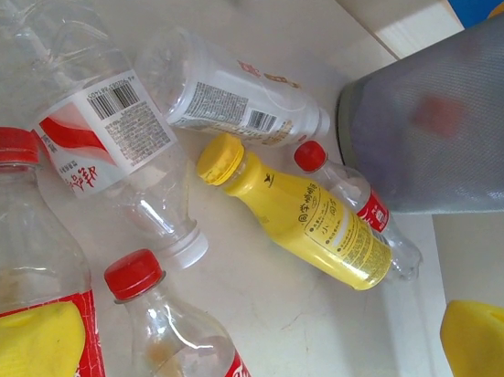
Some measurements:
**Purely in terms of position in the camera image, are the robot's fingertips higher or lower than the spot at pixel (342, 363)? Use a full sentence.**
In the camera image, the robot's fingertips appear higher than the spot at pixel (342, 363).

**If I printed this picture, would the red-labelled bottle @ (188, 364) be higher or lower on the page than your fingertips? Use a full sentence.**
In the picture, the red-labelled bottle @ (188, 364) appears lower than the fingertips.

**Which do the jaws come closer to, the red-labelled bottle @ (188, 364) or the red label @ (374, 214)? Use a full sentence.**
The hand is nearer to either the red-labelled bottle @ (188, 364) or the red label @ (374, 214), and that one is the red-labelled bottle.

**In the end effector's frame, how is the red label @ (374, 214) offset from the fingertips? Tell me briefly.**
Go 0.126 m right, 0.124 m down and 0.271 m forward.

